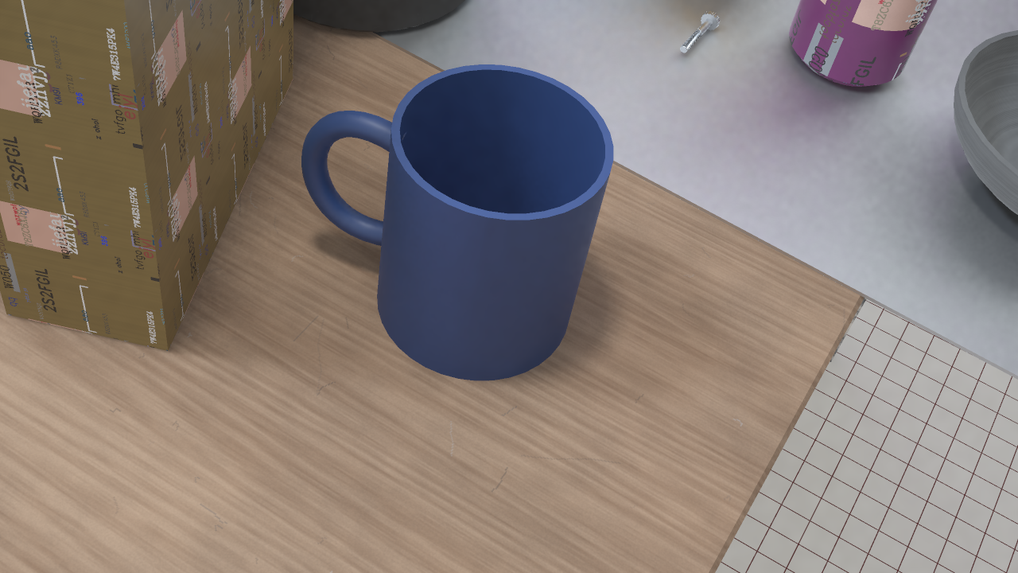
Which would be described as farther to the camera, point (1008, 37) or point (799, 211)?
point (1008, 37)

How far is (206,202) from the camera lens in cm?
47.0

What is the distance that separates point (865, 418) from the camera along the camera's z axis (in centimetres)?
158.2

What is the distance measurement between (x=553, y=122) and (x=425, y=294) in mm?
83

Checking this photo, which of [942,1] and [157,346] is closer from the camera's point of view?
[157,346]

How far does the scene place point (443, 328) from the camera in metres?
0.454

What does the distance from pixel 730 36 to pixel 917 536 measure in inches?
40.07

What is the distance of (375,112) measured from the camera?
22.23 inches

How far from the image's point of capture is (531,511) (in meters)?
0.441

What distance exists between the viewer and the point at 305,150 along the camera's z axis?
18.15 inches

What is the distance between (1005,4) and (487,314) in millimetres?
414

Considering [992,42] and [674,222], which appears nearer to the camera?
[674,222]

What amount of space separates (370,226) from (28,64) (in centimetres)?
15.4

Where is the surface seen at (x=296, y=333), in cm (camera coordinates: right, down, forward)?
(-8.3, 1.8, 47.8)

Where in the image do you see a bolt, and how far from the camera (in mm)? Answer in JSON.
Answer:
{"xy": [707, 24], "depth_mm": 628}

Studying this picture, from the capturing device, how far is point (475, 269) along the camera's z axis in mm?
425

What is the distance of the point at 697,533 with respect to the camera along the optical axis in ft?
1.458

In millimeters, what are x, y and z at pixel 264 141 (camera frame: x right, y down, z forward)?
(-108, -64, 542)
